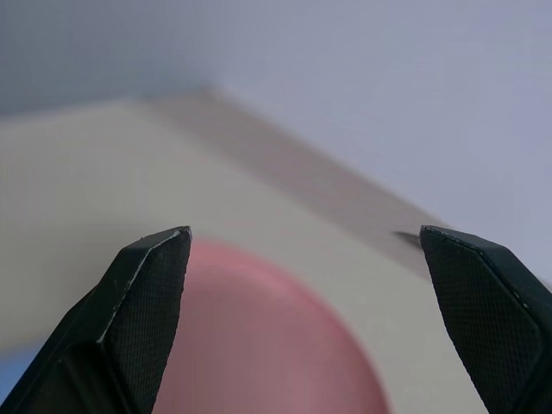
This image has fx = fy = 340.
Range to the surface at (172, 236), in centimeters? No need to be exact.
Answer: I'd say 9 cm.
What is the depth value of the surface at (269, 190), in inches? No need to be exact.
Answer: I'd say 16 in.
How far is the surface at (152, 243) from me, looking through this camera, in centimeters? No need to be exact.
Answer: Roughly 8 cm.
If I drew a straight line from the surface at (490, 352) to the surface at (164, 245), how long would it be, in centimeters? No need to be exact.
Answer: Somewhere around 7 cm.
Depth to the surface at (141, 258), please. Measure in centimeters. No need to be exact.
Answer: 7 cm or so.
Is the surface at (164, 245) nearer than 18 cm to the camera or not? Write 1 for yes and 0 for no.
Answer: 1
